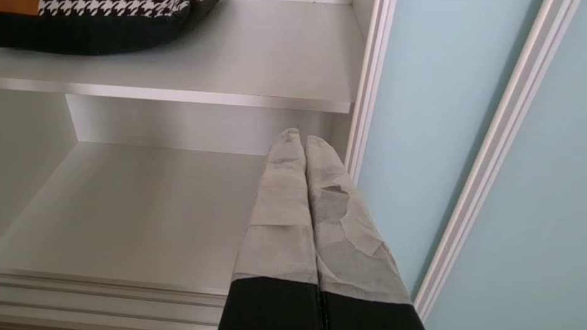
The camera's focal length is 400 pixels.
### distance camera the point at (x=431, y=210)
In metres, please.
About 0.582 m

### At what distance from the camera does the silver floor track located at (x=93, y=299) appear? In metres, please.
About 0.804 m

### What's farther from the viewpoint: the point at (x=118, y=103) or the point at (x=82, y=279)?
The point at (x=118, y=103)

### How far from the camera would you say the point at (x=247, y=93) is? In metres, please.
About 0.549 m

